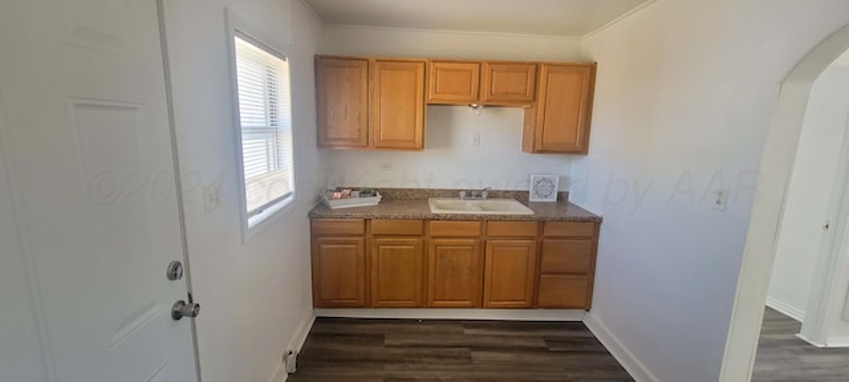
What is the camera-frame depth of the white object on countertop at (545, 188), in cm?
332.6
